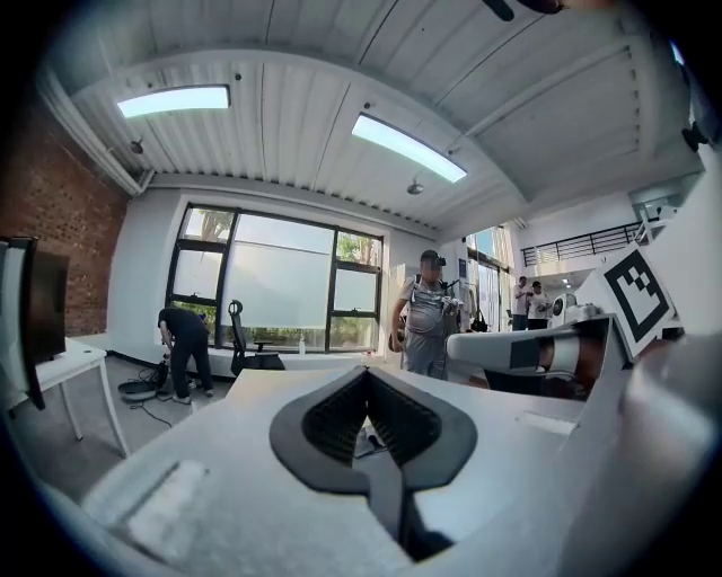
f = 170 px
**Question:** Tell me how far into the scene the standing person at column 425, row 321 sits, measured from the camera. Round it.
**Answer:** The standing person at column 425, row 321 sits about 1.5 m away.

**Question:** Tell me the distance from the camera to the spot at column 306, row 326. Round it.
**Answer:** Somewhere near 2.6 m.

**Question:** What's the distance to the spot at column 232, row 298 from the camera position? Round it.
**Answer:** Close to 2.2 m.

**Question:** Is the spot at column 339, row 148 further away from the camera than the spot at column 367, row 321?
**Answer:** no

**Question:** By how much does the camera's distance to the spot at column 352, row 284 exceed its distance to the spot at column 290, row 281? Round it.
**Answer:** Close to 0.4 m.

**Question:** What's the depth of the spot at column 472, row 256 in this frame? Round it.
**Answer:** Looks like 4.4 m.

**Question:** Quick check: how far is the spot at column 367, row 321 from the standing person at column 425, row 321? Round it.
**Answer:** About 1.6 m apart.

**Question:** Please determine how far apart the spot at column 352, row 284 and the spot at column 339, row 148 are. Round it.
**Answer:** The distance is about 2.0 m.

